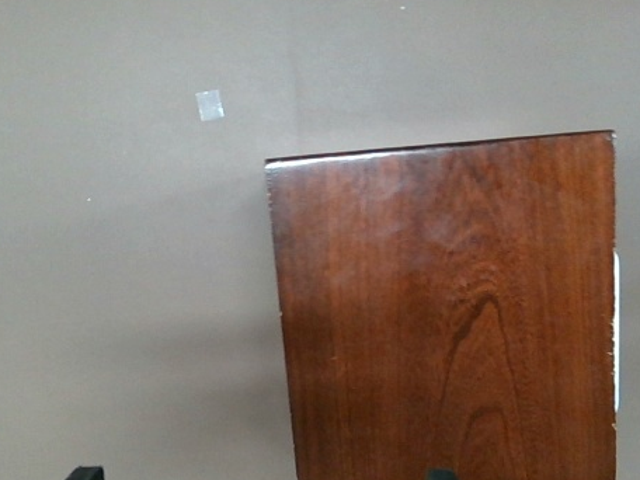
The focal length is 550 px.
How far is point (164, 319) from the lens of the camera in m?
0.603

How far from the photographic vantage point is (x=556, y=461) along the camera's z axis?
0.427 meters

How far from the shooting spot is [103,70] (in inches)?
22.66

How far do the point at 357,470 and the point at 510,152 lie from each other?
0.876ft

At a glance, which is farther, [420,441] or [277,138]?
[277,138]

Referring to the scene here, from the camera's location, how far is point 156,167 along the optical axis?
588 mm

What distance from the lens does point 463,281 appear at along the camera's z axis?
408 millimetres

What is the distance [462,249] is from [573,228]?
85mm

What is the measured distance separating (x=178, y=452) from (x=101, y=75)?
16.92 inches

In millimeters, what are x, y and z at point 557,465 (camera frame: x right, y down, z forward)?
(190, 180, 428)

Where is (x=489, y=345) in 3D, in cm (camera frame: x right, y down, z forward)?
(12.9, 8.1, 41.4)

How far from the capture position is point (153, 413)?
610 millimetres

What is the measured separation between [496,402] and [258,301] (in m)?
0.286

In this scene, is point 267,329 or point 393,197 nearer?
point 393,197

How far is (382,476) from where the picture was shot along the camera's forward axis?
41.7cm

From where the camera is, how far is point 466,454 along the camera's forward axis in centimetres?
42.1

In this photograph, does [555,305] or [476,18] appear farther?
[476,18]

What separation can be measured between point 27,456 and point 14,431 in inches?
1.32

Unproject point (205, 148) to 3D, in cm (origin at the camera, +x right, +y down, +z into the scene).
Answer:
(-12.4, -9.9, 59.1)

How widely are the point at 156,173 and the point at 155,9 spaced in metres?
0.169

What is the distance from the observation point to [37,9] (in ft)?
1.855
